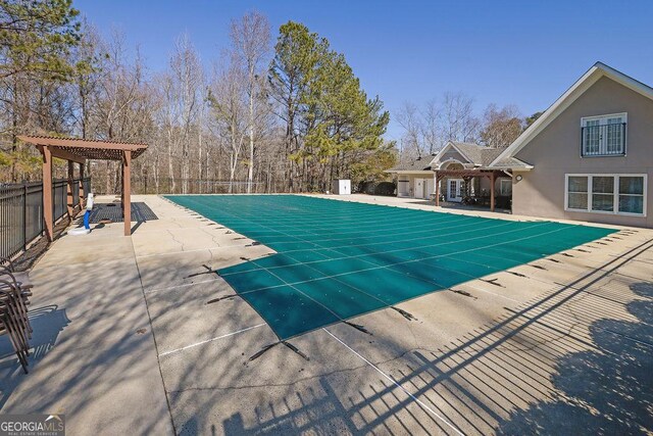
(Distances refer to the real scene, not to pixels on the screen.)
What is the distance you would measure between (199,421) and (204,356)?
0.87 metres

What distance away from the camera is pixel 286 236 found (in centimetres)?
934

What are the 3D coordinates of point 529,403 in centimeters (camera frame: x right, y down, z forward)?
(152, 140, 256)

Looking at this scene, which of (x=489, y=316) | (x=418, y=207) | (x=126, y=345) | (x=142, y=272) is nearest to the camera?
(x=126, y=345)

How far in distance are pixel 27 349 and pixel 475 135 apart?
50.2 m

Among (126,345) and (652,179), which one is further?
(652,179)

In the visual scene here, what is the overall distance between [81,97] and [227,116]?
10.7 metres

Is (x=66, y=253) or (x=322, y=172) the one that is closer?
(x=66, y=253)

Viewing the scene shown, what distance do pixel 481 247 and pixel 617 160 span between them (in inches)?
339

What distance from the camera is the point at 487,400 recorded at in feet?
8.48

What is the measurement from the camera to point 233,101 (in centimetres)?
2992

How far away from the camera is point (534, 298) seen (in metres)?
4.84

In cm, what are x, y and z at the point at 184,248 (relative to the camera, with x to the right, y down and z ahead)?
(-319, 69, 764)

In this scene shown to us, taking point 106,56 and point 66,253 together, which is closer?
point 66,253

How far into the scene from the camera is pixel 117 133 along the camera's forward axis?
25188 millimetres

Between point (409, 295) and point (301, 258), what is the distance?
2614 millimetres

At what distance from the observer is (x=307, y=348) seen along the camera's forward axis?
3307mm

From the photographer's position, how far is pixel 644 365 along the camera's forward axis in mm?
3131

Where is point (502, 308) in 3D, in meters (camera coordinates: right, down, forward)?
(2.30, 1.19, 4.45)

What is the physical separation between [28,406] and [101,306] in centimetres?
200

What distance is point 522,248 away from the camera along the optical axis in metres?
8.23

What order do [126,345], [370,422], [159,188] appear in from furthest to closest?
[159,188] > [126,345] > [370,422]

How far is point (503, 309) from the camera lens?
4410mm
